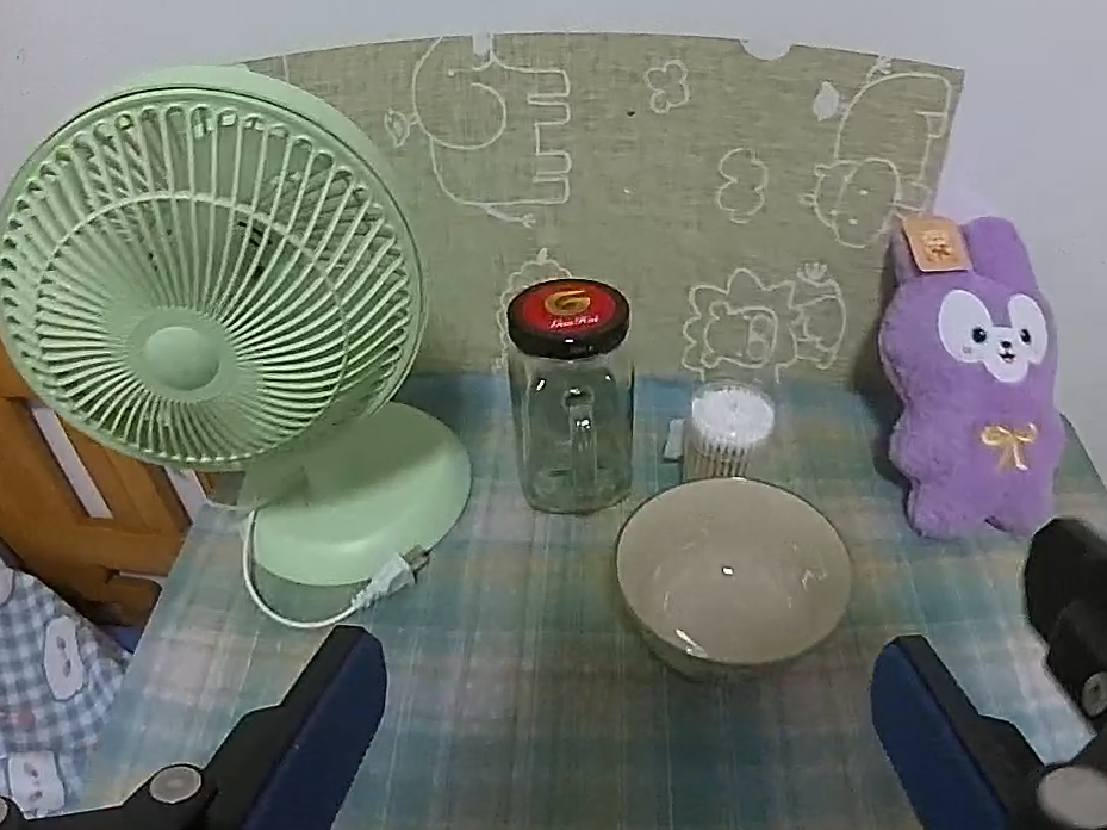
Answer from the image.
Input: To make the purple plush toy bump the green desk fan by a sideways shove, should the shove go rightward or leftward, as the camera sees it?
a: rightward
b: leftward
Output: b: leftward
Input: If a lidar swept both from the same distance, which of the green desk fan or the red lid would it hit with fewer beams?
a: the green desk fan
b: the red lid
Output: b: the red lid
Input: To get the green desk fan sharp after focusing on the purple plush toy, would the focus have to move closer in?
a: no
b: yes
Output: b: yes
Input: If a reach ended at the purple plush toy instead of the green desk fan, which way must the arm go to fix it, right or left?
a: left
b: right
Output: a: left
